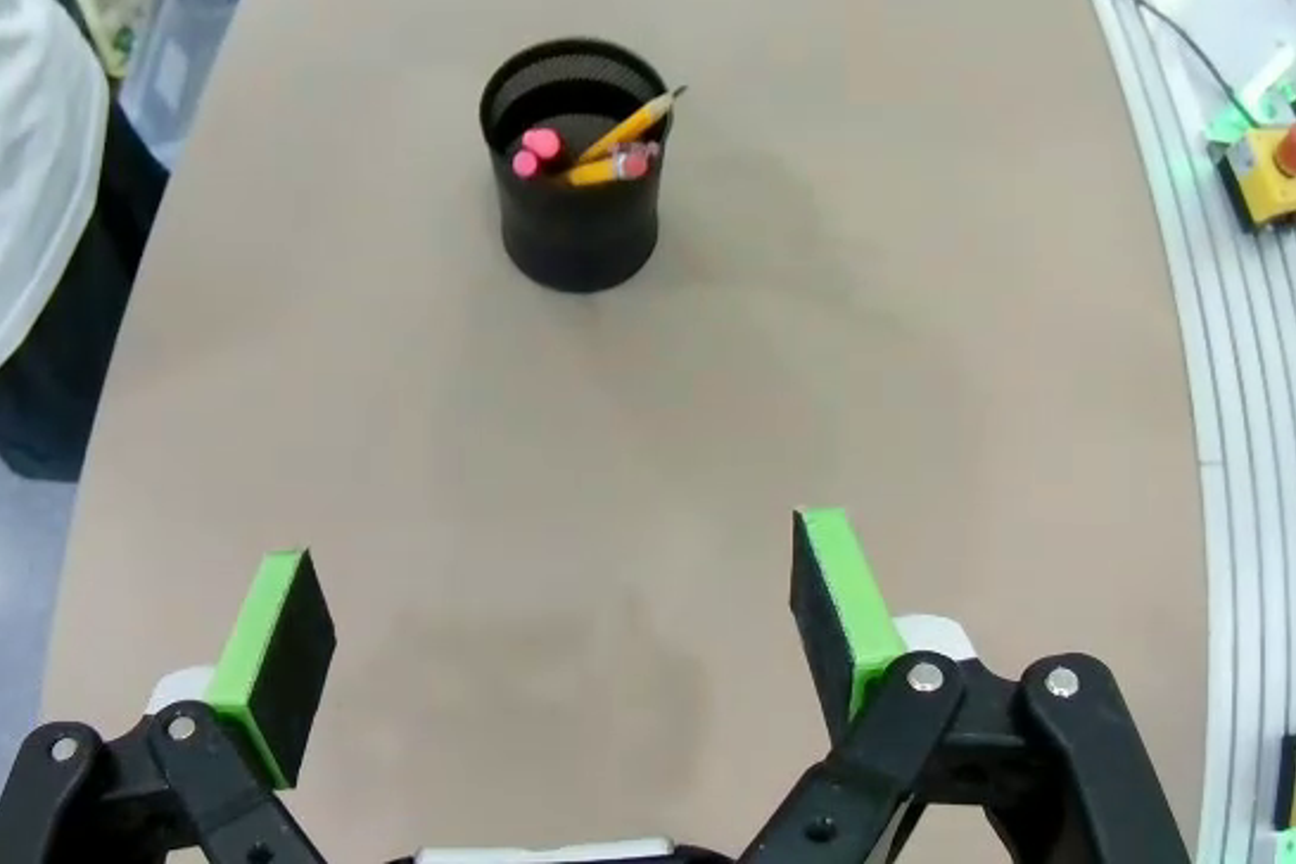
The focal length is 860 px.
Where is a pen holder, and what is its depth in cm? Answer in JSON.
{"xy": [575, 210], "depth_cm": 36.2}
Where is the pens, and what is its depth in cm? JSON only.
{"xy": [601, 150], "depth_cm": 35.6}
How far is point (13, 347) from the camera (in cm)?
53.2
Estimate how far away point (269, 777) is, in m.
0.11
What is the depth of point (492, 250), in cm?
44.9
